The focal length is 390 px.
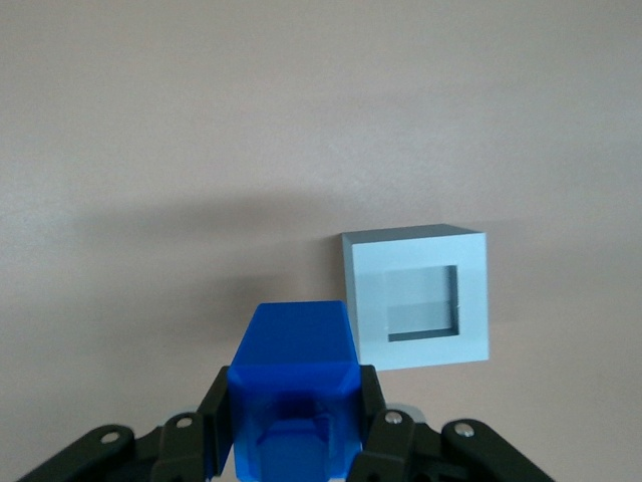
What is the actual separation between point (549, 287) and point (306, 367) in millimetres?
303

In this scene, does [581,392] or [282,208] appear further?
[581,392]

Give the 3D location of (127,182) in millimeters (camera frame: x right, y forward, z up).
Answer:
(-165, 321, 50)

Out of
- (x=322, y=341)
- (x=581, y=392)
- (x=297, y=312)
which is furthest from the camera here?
(x=581, y=392)

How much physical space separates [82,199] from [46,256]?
0.059 metres

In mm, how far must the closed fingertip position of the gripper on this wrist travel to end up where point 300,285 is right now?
185

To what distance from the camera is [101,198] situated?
322 millimetres

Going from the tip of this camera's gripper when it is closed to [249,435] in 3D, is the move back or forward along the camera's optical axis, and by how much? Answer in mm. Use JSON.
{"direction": "back", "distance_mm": 27}

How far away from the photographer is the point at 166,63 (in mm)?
311

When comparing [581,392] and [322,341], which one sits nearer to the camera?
[322,341]

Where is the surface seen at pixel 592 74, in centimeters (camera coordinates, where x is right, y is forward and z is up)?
(22.9, 32.8, 14.3)

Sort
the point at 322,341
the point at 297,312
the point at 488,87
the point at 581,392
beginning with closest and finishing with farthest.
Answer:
the point at 322,341, the point at 297,312, the point at 488,87, the point at 581,392

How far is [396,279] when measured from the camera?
269 millimetres

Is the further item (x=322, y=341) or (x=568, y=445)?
(x=568, y=445)

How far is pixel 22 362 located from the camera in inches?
13.24

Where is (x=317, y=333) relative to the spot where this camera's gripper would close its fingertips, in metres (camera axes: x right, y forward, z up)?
(0.006, 0.006, 0.015)

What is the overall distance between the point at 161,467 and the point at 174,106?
0.970ft

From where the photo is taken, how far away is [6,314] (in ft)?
1.084

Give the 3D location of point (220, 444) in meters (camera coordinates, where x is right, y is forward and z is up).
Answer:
(-0.033, 0.119, -0.063)

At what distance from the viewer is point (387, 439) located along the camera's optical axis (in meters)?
0.096

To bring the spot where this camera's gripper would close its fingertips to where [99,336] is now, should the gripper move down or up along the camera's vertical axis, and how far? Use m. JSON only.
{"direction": "down", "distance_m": 0.030}

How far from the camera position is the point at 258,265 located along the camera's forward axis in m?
0.335

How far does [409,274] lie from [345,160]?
0.381 ft

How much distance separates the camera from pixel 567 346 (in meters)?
0.359

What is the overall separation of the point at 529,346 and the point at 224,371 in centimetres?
31.6

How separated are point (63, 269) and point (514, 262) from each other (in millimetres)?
394

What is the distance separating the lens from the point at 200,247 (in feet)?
1.085
